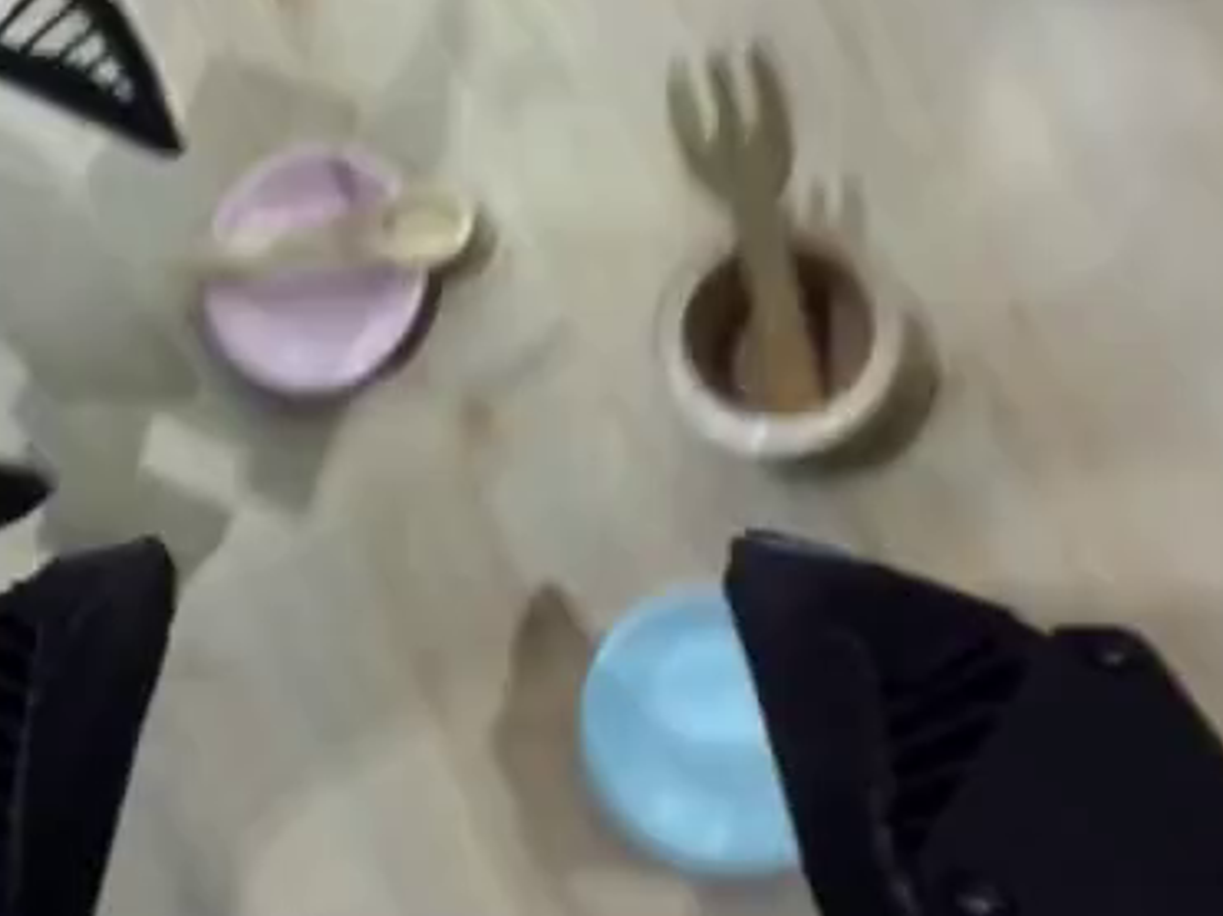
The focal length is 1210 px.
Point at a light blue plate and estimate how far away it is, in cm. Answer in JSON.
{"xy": [674, 723], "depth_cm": 34.8}
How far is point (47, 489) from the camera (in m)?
0.328
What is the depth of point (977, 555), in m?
0.325
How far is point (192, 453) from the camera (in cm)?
40.8
